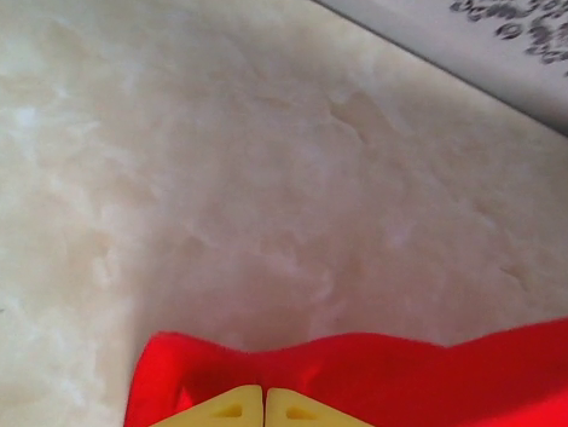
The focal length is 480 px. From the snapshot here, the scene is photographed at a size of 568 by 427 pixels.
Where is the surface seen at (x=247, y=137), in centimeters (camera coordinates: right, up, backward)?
(-2.1, 4.2, -26.9)

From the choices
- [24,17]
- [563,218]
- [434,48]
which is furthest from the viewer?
[563,218]

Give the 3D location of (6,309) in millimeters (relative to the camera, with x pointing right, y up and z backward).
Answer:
(-130, -44, -213)

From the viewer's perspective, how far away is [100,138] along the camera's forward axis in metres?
0.239

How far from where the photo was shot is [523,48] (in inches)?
11.98

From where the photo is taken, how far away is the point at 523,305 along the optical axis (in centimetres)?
32.7

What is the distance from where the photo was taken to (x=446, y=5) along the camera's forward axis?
0.287 meters

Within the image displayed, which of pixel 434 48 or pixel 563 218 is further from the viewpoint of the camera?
pixel 563 218

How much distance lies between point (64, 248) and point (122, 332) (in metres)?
0.050

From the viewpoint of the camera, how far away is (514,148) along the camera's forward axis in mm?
341

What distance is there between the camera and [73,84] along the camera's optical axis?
23.8cm

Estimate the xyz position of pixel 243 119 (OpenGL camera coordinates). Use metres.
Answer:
(-0.023, 0.053, -0.269)

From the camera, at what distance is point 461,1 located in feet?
0.924

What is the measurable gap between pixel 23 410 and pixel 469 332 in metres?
0.260

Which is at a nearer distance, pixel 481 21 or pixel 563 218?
pixel 481 21

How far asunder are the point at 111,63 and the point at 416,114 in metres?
0.188

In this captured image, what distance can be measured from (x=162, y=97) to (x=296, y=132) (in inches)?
3.08

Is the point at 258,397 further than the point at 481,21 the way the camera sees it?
No

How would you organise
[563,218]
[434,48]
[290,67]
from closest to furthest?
[290,67] → [434,48] → [563,218]

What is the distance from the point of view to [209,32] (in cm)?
26.9

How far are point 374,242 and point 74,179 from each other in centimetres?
17.2

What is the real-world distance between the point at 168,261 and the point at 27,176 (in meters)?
0.080

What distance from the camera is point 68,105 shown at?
0.236 metres
